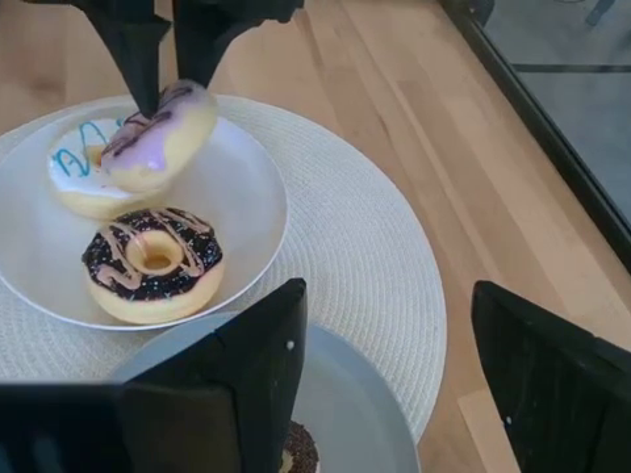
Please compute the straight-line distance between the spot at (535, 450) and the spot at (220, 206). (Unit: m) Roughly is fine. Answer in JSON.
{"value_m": 0.29}
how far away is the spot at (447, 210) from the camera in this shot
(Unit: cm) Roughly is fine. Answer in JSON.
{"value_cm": 39}
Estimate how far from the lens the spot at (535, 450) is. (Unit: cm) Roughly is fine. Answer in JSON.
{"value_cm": 7}
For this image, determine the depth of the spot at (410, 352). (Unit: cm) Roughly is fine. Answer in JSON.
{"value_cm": 31}
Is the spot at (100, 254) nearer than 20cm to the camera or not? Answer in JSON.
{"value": false}
